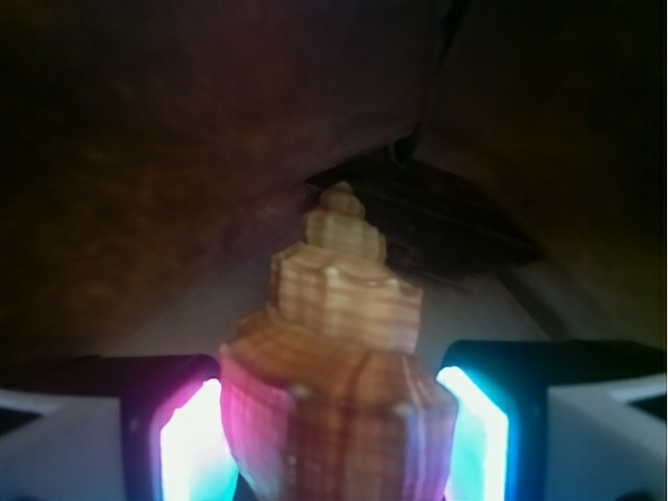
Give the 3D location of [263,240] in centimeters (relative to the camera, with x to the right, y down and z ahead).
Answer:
(-1.8, -0.5, 11.5)

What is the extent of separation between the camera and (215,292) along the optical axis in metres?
0.11

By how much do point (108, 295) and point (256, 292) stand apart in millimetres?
45

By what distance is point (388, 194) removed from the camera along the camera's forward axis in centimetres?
11.4

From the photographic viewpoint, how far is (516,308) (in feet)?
0.35

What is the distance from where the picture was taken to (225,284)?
0.11 meters

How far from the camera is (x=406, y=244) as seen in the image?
0.371 ft

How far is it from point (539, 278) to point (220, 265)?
10.1cm

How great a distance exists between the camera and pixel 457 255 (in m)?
0.11

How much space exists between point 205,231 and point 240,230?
1.1 cm

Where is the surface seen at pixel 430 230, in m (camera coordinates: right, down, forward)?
(0.037, -0.008, 0.113)

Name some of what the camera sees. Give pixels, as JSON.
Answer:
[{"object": "shell", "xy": [339, 354]}]

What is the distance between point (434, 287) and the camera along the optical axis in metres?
0.11

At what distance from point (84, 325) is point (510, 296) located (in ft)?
0.44

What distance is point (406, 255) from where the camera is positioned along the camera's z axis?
0.11 meters
